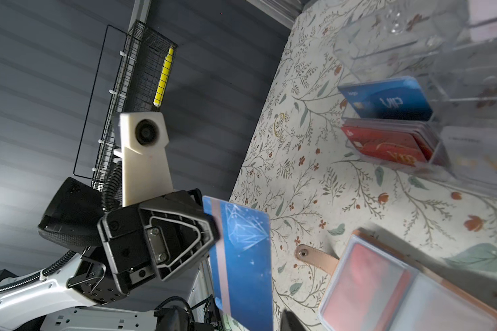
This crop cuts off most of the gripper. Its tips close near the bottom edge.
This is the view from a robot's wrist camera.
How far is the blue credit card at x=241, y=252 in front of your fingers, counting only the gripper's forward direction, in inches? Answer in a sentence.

Projected onto the approach axis, the distance from the fingertips to the blue credit card at x=241, y=252 comes to 1.8in.

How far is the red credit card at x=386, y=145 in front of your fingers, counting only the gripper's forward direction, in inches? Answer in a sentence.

Projected onto the approach axis, the distance from the fingertips to the red credit card at x=386, y=145 comes to 6.1in.

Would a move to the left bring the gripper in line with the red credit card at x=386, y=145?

nope

